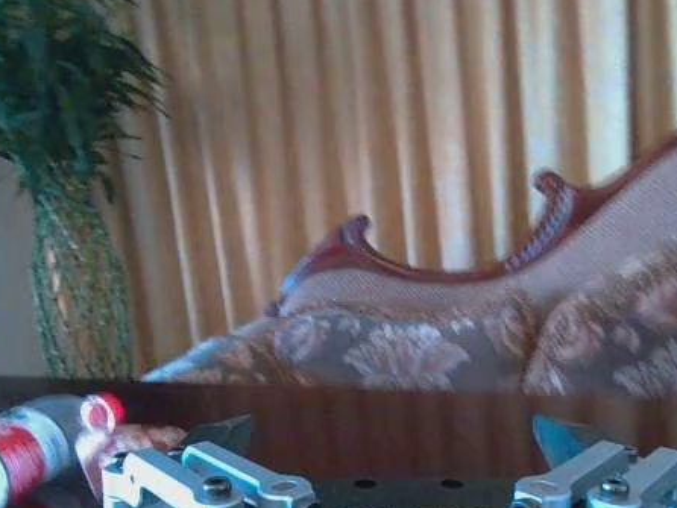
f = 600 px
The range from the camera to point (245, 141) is 2.52 metres.
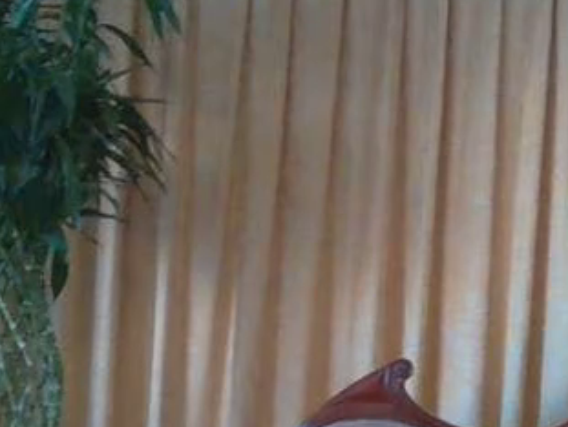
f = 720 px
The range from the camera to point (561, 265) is 2.28 metres.
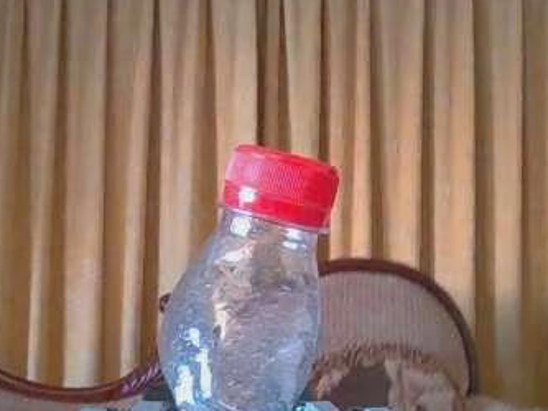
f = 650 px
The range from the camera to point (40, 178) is 2.27 metres.
